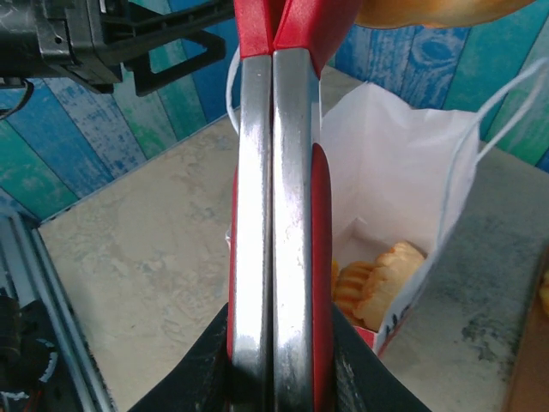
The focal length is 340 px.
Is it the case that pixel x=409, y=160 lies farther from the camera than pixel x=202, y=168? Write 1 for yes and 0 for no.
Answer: 0
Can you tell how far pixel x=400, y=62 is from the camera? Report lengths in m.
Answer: 0.671
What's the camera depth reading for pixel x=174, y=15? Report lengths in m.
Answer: 0.165
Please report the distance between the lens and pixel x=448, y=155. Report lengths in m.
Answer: 0.302
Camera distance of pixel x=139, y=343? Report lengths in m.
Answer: 0.453
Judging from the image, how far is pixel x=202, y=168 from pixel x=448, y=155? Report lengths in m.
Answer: 0.452
